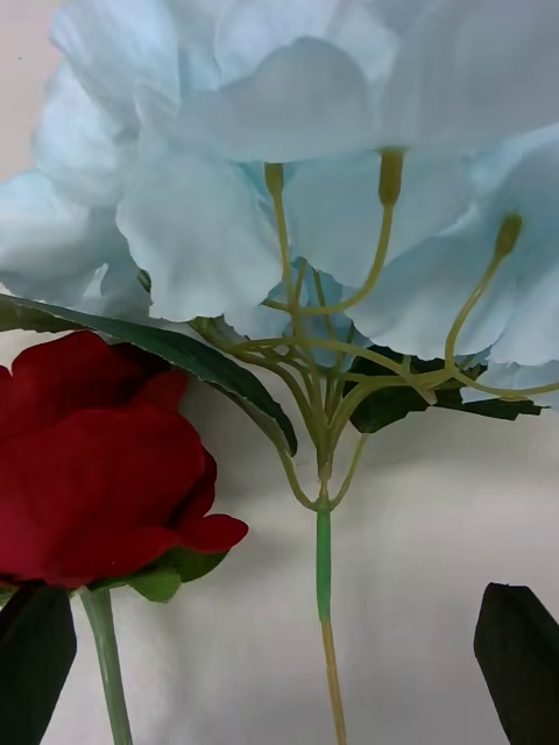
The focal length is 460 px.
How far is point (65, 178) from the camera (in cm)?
9.8
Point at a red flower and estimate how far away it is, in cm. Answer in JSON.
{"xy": [92, 459], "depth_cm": 9.9}
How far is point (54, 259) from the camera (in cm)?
10.6
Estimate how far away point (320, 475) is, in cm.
12.8
